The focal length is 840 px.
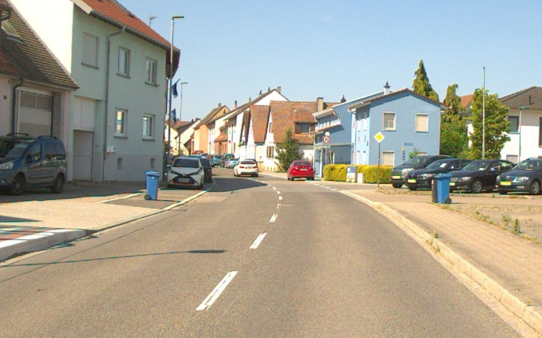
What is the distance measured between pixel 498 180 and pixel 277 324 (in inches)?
1103

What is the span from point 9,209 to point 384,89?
169 feet

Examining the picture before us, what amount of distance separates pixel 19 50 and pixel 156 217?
1352cm

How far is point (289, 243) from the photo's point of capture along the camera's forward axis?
49.9ft

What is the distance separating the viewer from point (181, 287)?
10.1m

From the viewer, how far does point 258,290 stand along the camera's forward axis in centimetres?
976

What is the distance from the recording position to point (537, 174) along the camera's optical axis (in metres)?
33.8

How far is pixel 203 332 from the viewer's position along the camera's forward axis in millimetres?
7478

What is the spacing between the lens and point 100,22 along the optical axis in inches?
1516

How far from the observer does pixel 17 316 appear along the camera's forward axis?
27.7 ft

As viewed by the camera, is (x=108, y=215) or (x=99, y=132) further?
(x=99, y=132)

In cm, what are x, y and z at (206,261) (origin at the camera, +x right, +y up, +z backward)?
(-93, -131, -1253)

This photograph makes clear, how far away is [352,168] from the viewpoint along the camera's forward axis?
58510 mm

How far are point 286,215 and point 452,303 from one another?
1382 centimetres

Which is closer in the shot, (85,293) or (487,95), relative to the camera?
(85,293)

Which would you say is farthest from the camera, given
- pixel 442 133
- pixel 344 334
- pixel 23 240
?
pixel 442 133

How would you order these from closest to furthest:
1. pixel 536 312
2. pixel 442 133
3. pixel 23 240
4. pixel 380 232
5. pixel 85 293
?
pixel 536 312
pixel 85 293
pixel 23 240
pixel 380 232
pixel 442 133

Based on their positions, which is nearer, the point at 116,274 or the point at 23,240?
the point at 116,274

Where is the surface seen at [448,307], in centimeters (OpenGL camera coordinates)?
(185, -138, -859)

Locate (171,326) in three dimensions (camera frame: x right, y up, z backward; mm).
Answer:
(-896, -1374, -7794)

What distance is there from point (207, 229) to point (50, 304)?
9106 millimetres

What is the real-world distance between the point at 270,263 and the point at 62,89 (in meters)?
23.9

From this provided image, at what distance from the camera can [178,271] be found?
11475 mm
